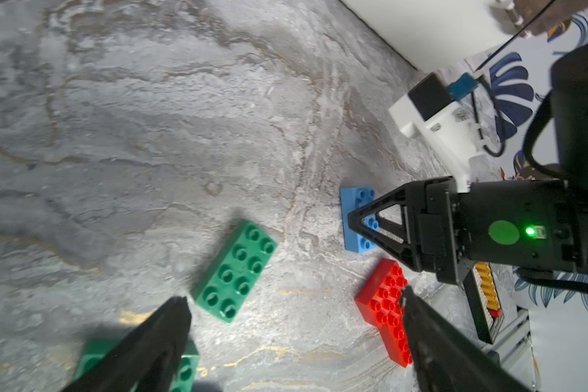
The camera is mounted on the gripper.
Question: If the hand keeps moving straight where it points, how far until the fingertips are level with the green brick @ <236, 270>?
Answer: About 6.7 centimeters.

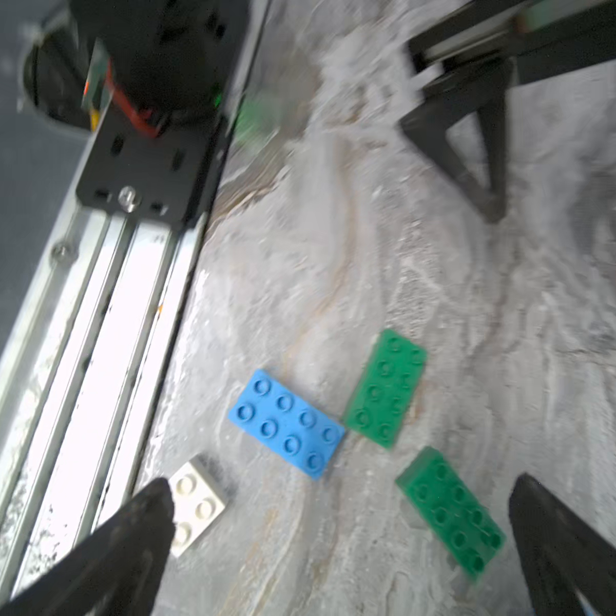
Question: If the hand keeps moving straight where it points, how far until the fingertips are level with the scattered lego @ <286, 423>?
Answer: About 9.7 centimeters.

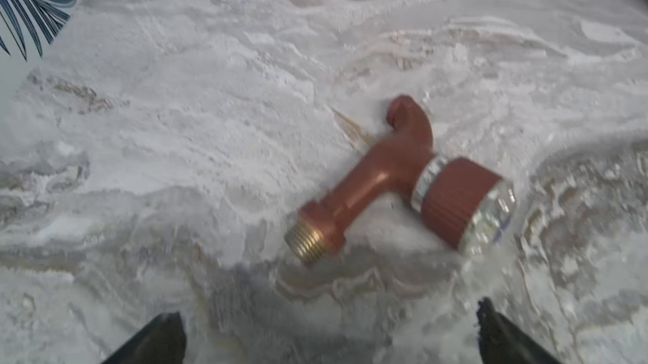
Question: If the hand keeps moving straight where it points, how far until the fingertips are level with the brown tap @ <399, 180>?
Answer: About 7.6 centimeters.

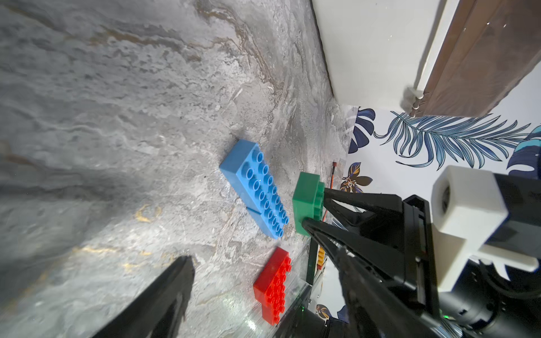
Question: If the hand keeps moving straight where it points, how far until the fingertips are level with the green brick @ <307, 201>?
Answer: About 9.0 centimeters.

